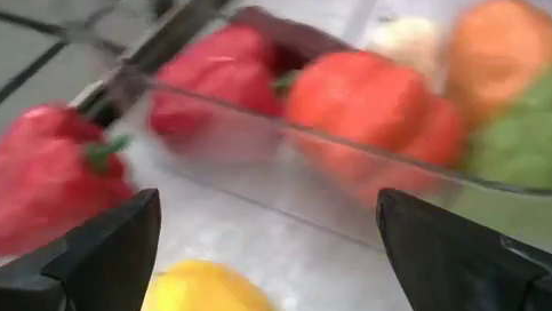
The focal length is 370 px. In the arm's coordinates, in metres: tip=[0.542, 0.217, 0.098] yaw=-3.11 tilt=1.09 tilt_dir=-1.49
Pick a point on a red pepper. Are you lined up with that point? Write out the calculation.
Red pepper: pixel (42, 176)
Going straight down, the gripper lands at: (273, 309)
Gap right in the picture ≈ -0.098 m
Gap up in the picture ≈ 0.038 m
Picture right, in the arm's axes = (cos(yaw), sin(yaw)) = (cos(-3.11), sin(-3.11)) = (-1.000, -0.032)
Picture up, in the arm's axes = (-sin(yaw), cos(yaw)) = (0.032, -1.000)
Move = gap right × picture right + gap up × picture up = -0.098 × (-1.000, -0.032) + 0.038 × (0.032, -1.000) = (0.099, -0.035) m
Goal = tip + move = (0.542, 0.217) + (0.099, -0.035) = (0.641, 0.182) m
Length of the move = √(0.099² + (-0.035)²) = 0.105 m
Lined up (within 0.02 m)? 0.105 ≥ 0.02, so no
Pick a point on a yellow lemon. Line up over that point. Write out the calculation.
Yellow lemon: pixel (206, 302)
Going straight down, the gripper lands at: (273, 309)
Gap right in the picture ≈ -0.026 m
Gap up in the picture ≈ -0.009 m
Picture right, in the arm's axes = (cos(yaw), sin(yaw)) = (cos(-3.11), sin(-3.11)) = (-1.000, -0.032)
Picture up, in the arm's axes = (-sin(yaw), cos(yaw)) = (0.032, -1.000)
Move = gap right × picture right + gap up × picture up = -0.026 × (-1.000, -0.032) + (-0.009) × (0.032, -1.000) = (0.026, 0.010) m
Goal = tip + move = (0.542, 0.217) + (0.026, 0.010) = (0.568, 0.227) m
Length of the move = √(0.026² + 0.010²) = 0.028 m
Lined up already (within 0.02 m)? 0.028 ≥ 0.02, so no
